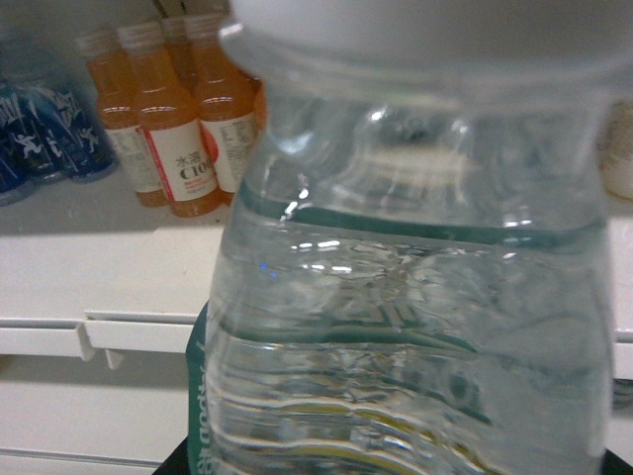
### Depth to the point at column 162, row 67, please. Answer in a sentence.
Looking through the camera, the point at column 162, row 67 is about 38.1 cm away.

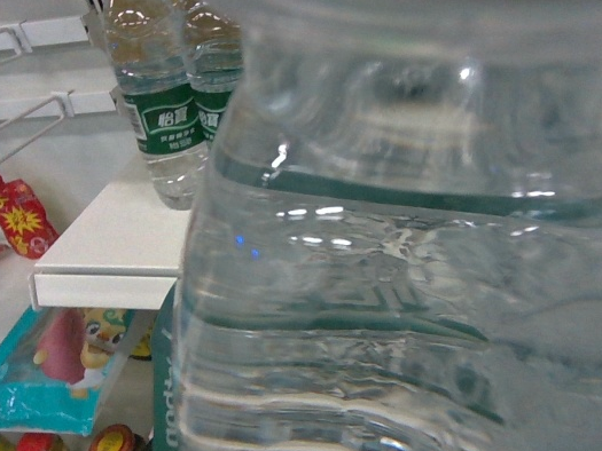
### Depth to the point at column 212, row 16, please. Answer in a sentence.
Looking through the camera, the point at column 212, row 16 is about 32.2 cm away.

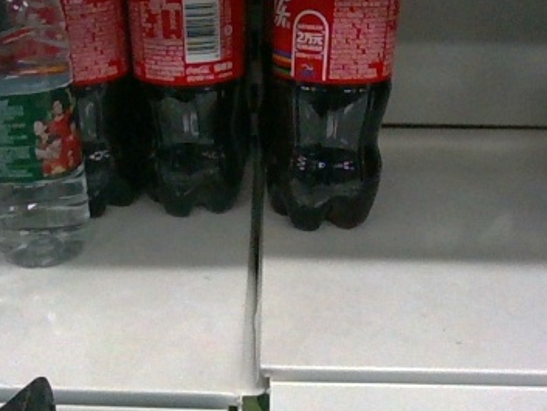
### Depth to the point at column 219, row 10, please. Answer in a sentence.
Looking through the camera, the point at column 219, row 10 is about 40.0 cm away.

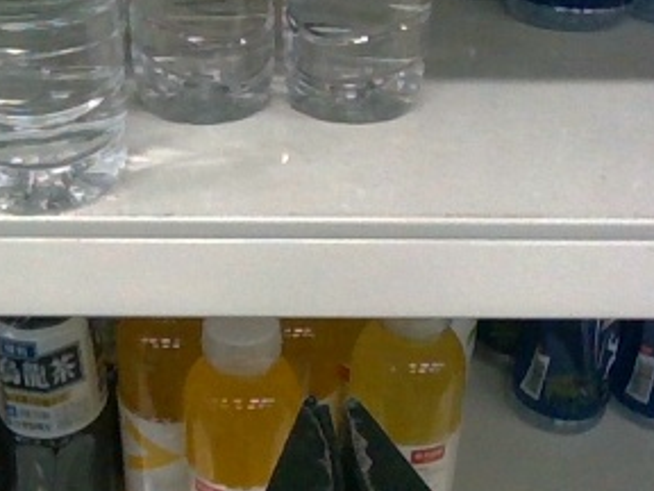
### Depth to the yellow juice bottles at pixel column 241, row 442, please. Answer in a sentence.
Looking through the camera, the yellow juice bottles at pixel column 241, row 442 is about 45.9 cm away.

